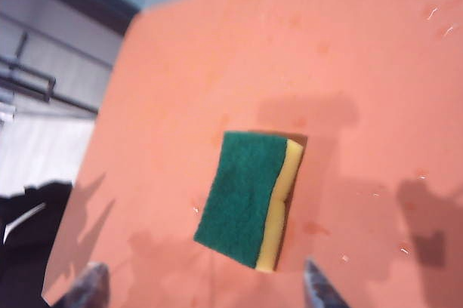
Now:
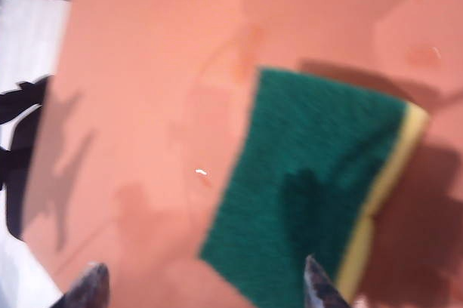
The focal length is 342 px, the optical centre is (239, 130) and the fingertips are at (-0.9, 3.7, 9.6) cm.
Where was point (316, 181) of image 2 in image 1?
[253, 182]
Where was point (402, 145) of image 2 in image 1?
[289, 159]
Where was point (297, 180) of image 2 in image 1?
[244, 185]
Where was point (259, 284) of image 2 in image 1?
[227, 242]
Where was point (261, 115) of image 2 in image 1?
[226, 155]
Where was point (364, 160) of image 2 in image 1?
[272, 168]
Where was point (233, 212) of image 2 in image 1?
[212, 209]
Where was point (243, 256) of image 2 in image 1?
[218, 230]
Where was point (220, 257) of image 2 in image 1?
[206, 235]
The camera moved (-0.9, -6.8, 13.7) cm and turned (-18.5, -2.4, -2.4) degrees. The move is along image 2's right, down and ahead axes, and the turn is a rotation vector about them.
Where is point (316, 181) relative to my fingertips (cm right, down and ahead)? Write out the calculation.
Match in image 1: (253, 182)
Lens distortion: small
With the camera's turn undone = (253, 182) rotated by (18.5, 2.4, 2.4) degrees = (268, 71)
Disparity in y = 71 − 181 = -110 px
Pixels from centre = 71 − 130 = -59 px
Depth = (focal length × move down − pixels from centre × move ahead) / disparity = (342 × (-6.8) − (-59) × 13.7) / (-110) = (-2325.6 − (-808.3)) / (-110) = -1517.3 / (-110) = 13.8 cm
Right of the camera = (x − centre x) × depth / focal length = (316 − 239) × 13.8 / 342 = 3.1 cm
Down from the camera = (y − centre y) × depth / focal length = (181 − 130) × 13.8 / 342 = 2.1 cm
Offset = (right, down, depth) − fingertips = (3.1, 2.1, 13.8) − (-0.9, 3.7, 9.6) = (4.0, -1.6, 4.2) cm
Between the fingers? no
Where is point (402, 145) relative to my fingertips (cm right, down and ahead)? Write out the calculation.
Match in image 1: (289, 159)
Lens distortion: small
With the camera's turn undone = (289, 159) rotated by (18.5, 2.4, 2.4) degrees = (306, 49)
Disparity in x = 306 − 402 = -96 px
Pixels from centre = 306 − 239 = 67 px
Depth = (focal length × move right − pixels from centre × move ahead) / disparity = (342 × (-0.9) − 67 × 13.7) / (-96) = (-307.8 − 917.9) / (-96) = -1225.7 / (-96) = 12.8 cm
Right of the camera = (x − centre x) × depth / focal length = (402 − 239) × 12.8 / 342 = 6.1 cm
Down from the camera = (y − centre y) × depth / focal length = (145 − 130) × 12.8 / 342 = 0.6 cm
Offset = (right, down, depth) − fingertips = (6.1, 0.6, 12.8) − (-0.9, 3.7, 9.6) = (7.0, -3.1, 3.2) cm
Between the fingers? no
